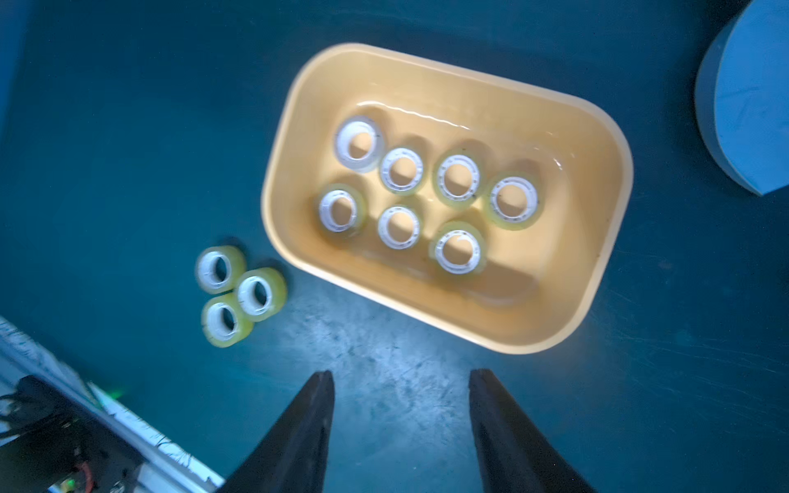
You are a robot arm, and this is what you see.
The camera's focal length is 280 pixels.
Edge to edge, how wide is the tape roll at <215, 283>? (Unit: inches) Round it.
2
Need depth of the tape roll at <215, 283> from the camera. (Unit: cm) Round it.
28
